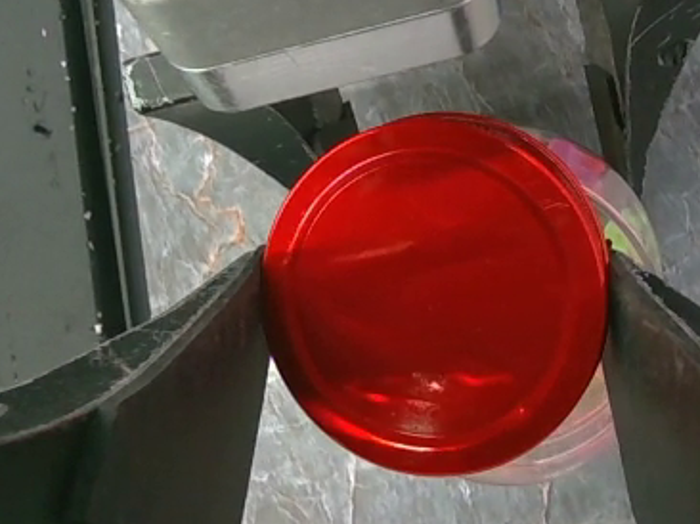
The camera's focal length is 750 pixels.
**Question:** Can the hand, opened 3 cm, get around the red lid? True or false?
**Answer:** False.

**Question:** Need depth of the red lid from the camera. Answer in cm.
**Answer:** 13.0 cm.

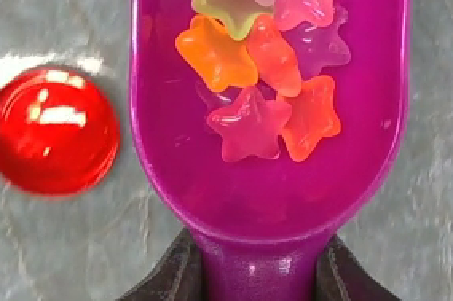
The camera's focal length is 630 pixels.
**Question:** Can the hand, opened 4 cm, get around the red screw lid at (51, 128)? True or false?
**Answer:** False.

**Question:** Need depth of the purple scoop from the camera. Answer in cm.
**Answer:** 11.8 cm.

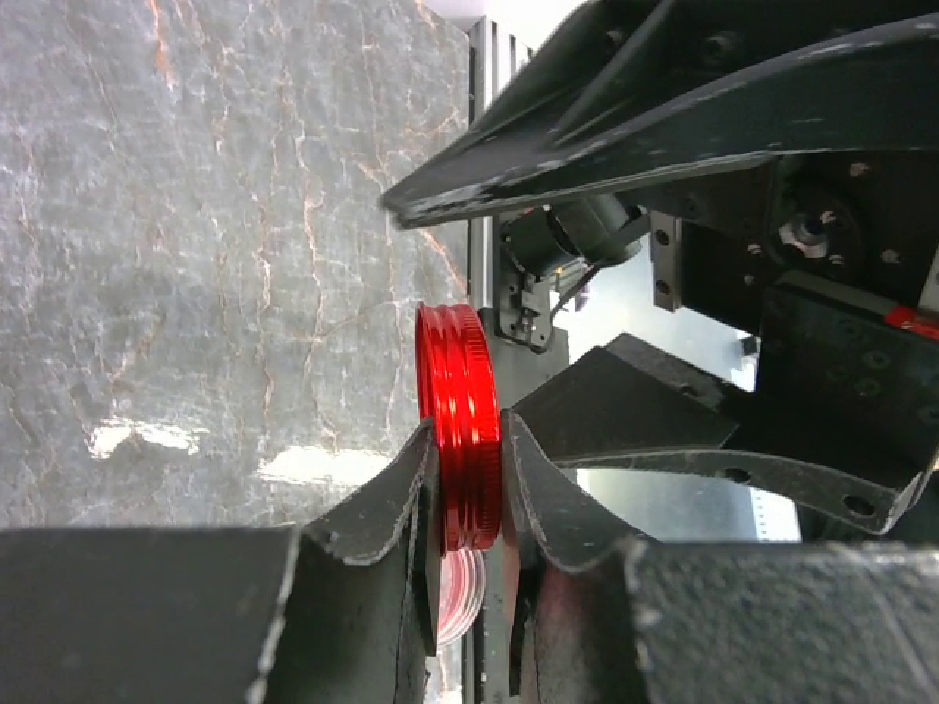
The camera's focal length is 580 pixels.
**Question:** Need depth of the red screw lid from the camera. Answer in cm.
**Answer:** 12.3 cm.

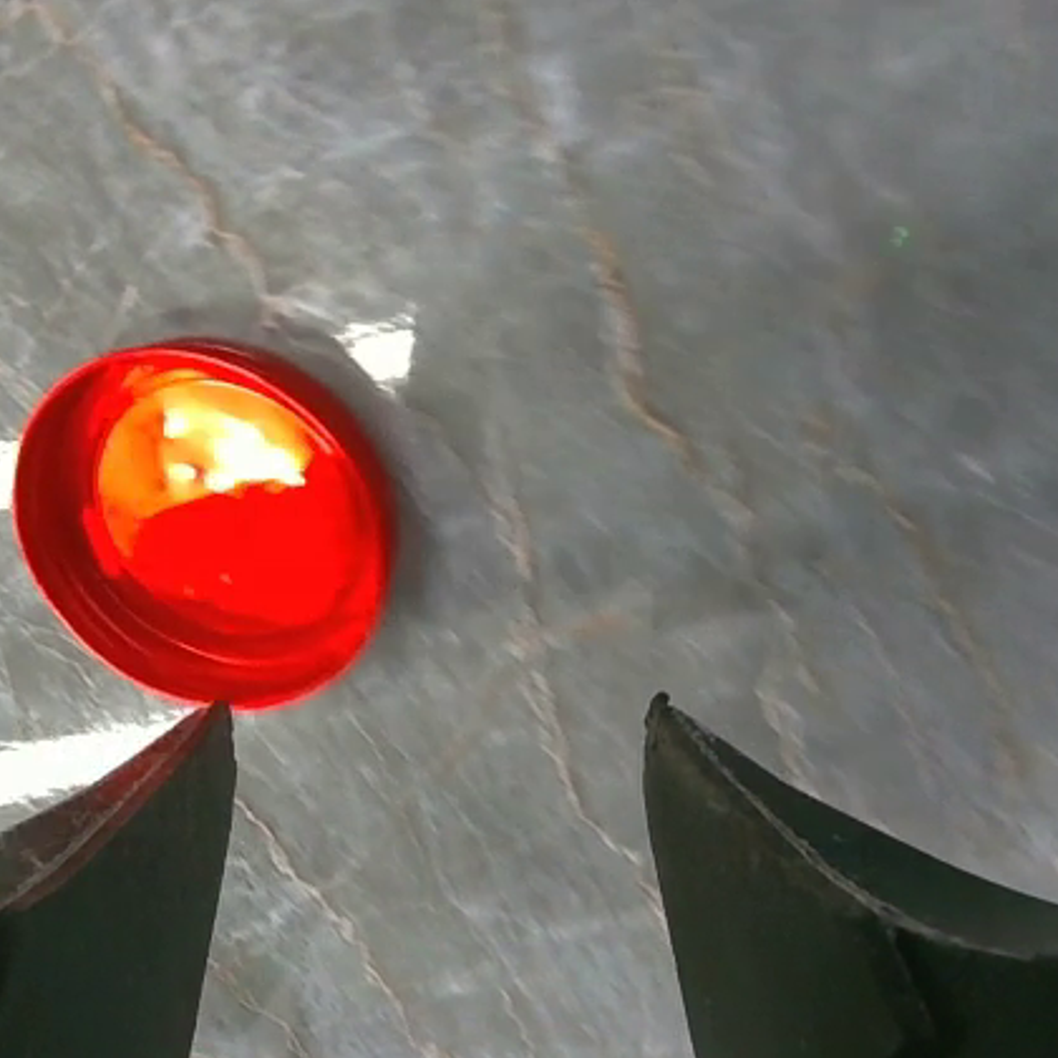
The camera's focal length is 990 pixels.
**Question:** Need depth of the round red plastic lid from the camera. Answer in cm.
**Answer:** 16.5 cm.

